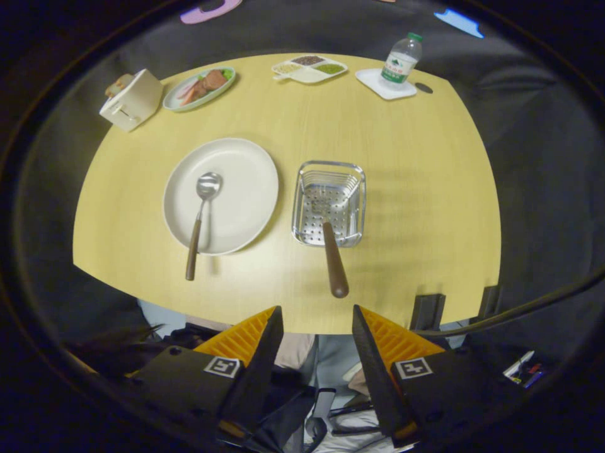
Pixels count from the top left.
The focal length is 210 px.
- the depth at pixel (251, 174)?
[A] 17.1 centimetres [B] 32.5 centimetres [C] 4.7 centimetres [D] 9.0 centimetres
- B
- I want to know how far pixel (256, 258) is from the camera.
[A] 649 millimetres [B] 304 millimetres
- B
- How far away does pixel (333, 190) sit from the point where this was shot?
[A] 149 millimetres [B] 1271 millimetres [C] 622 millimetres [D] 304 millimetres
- D
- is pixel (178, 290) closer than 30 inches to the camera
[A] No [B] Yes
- B
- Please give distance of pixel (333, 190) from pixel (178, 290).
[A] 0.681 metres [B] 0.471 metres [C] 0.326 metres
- C
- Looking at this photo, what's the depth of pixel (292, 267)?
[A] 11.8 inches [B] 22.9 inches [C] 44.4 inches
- A
